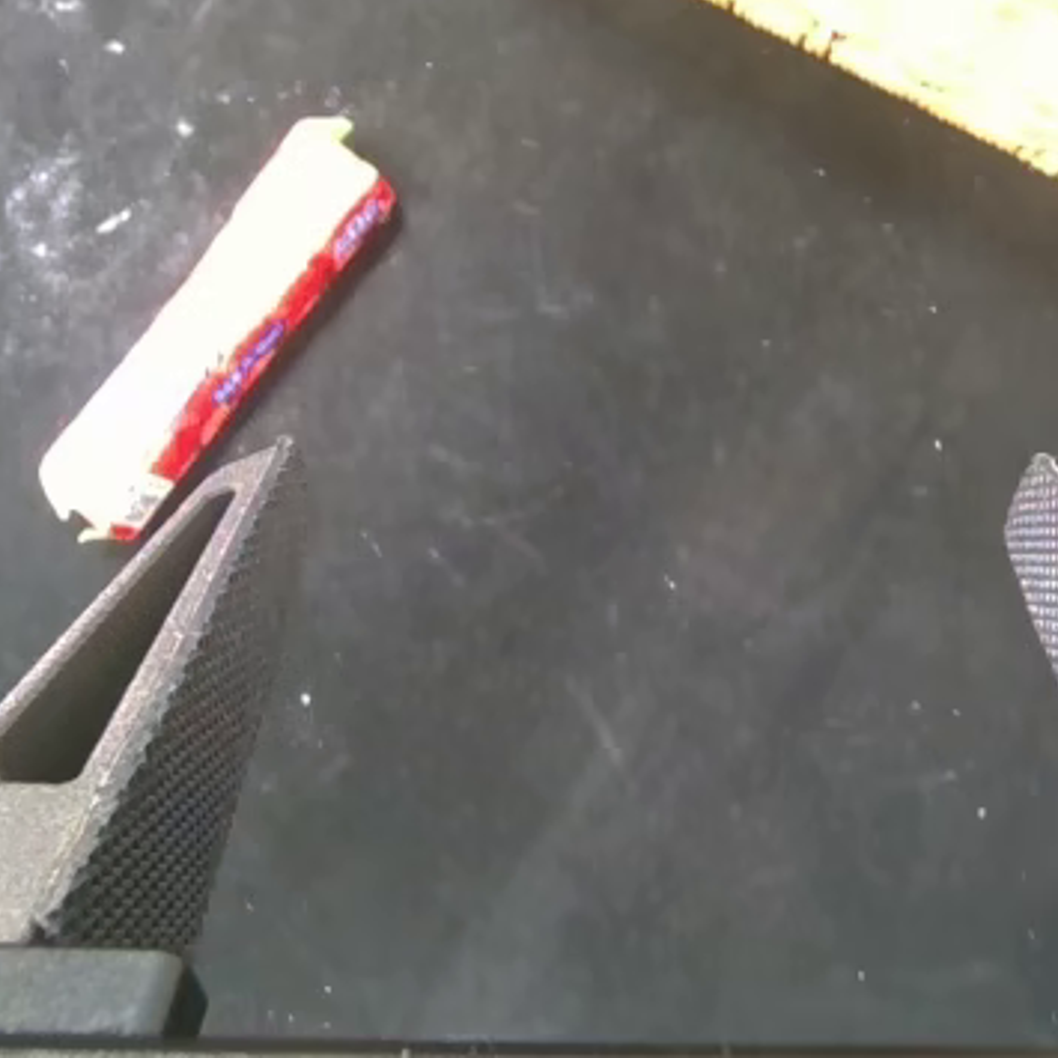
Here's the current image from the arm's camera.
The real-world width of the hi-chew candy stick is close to 3 cm.
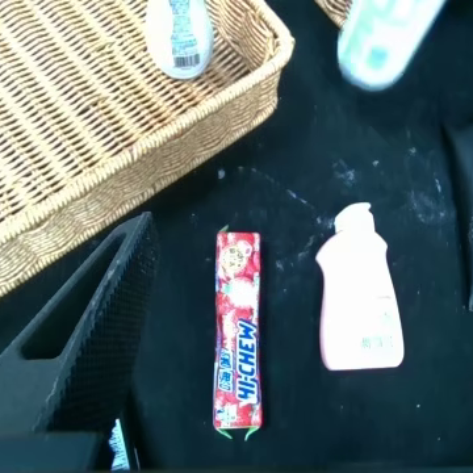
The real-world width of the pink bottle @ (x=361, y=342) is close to 5 cm.
